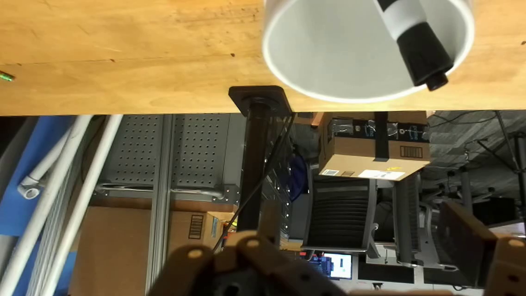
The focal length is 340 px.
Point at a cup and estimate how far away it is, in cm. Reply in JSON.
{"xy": [342, 50], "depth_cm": 18.7}
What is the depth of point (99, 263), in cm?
107.0
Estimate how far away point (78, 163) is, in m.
1.221
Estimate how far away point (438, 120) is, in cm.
256.3
